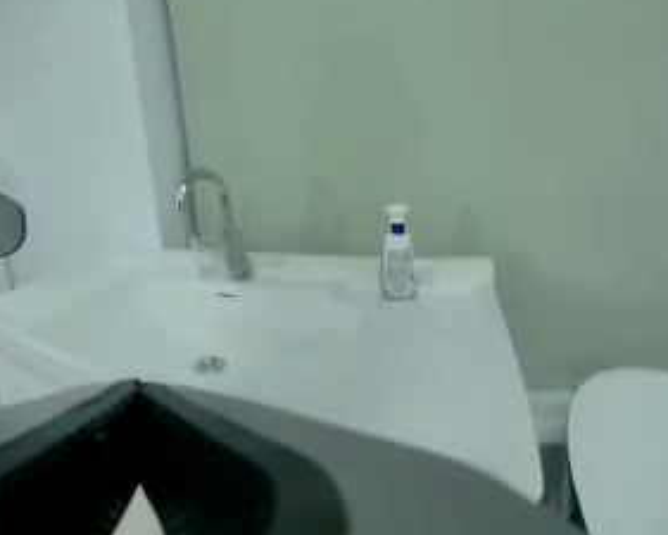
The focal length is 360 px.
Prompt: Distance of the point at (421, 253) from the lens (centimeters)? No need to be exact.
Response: 90 cm

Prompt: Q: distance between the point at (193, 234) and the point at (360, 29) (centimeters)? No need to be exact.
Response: 70 cm

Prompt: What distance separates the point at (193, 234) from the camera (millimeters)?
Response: 997 mm

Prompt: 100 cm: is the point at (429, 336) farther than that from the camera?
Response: Nope

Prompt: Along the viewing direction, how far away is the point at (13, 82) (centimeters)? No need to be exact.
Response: 82 cm

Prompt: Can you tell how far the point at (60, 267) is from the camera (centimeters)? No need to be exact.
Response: 104 cm

